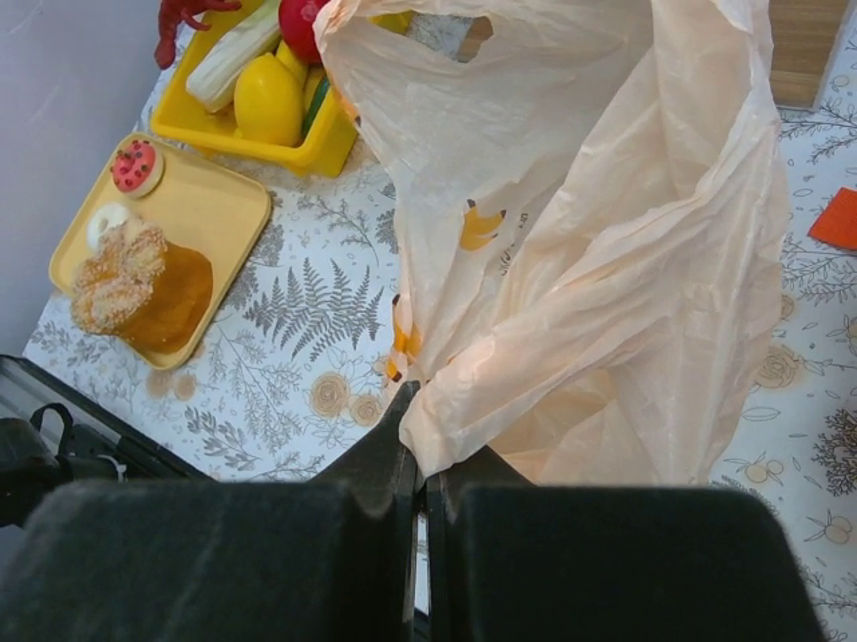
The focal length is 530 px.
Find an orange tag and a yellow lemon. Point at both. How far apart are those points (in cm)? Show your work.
Orange tag: pixel (834, 228), depth ≈ 33.2 cm
Yellow lemon: pixel (269, 96), depth ≈ 48.3 cm
Gap in the image plane ≈ 43.3 cm
Depth gap = 48.3 − 33.2 = 15.1 cm
Straight-line distance = √(gap in the image plane² + depth gap²) = √(43.3² + 15.1²) = 45.9 cm
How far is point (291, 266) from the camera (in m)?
0.513
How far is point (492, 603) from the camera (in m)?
0.030
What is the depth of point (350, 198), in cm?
50.6
